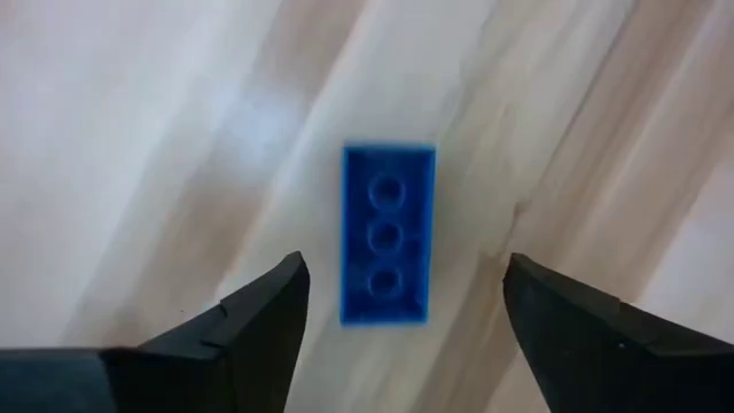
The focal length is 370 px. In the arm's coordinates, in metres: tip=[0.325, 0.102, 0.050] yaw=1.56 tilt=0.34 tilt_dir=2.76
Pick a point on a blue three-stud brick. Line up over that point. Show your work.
Blue three-stud brick: pixel (388, 234)
Spot straight below the gripper: (391, 261)
Offset right in the picture ≈ -0.001 m
Offset up in the picture ≈ 0.009 m
Picture right, in the arm's axes = (cos(yaw), sin(yaw)) = (cos(1.56), sin(1.56)) = (0.011, 1.000)
Picture up, in the arm's axes = (-sin(yaw), cos(yaw)) = (-1.000, 0.011)
Move = offset right × picture right + offset up × picture up = -0.001 × (0.011, 1.000) + 0.009 × (-1.000, 0.011) = (-0.009, -0.001) m
Target = tip + move = (0.325, 0.102) + (-0.009, -0.001) = (0.316, 0.101) m
Length of the move = √((-0.009)² + (-0.001)²) = 0.009 m
Lined up before moving (within 0.02 m)? 0.009 < 0.02, so yes
